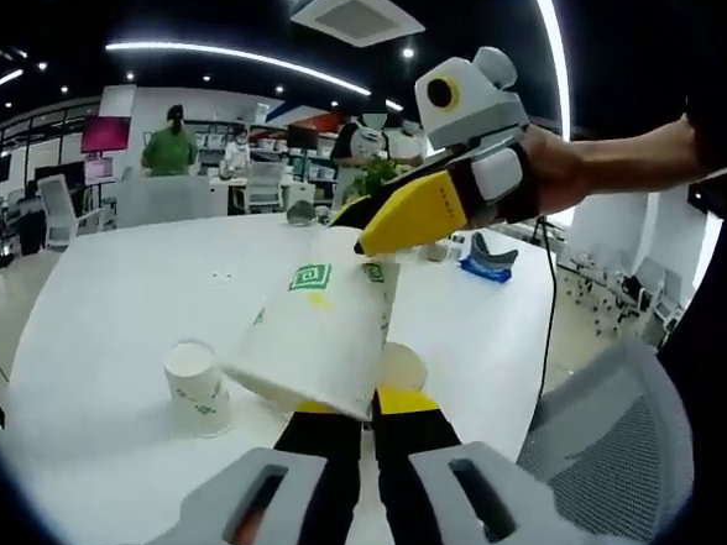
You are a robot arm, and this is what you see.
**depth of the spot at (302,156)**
roughly 4.13 m

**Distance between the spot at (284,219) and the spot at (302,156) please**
roughly 3.59 m

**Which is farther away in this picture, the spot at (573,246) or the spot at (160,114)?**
the spot at (573,246)

